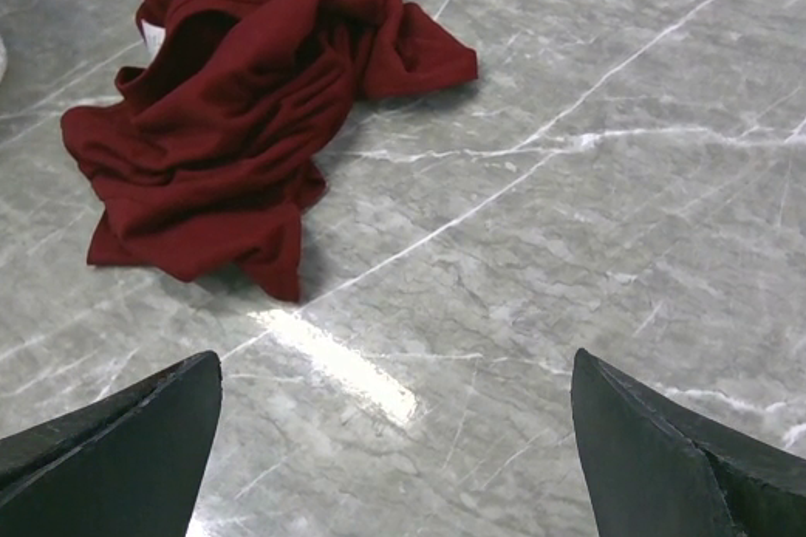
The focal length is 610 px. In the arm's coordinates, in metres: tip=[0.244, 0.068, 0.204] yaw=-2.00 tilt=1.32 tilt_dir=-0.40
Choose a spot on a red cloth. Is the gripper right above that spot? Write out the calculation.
Red cloth: pixel (290, 23)
Spot straight below the gripper: (444, 485)
Error right in the image ≈ -0.087 m
Error up in the image ≈ 0.262 m
Image right, in the arm's axes = (cos(yaw), sin(yaw)) = (cos(-2.00), sin(-2.00)) = (-0.416, -0.909)
Image up, in the arm's axes = (-sin(yaw), cos(yaw)) = (0.909, -0.416)
Move = error right × image right + error up × image up = -0.087 × (-0.416, -0.909) + 0.262 × (0.909, -0.416) = (0.274, -0.030) m
Target = tip + move = (0.244, 0.068) + (0.274, -0.030) = (0.518, 0.038) m
Distance to move = √(0.274² + (-0.030)²) = 0.276 m
Lined up (within 0.02 m)? 0.276 ≥ 0.02, so no
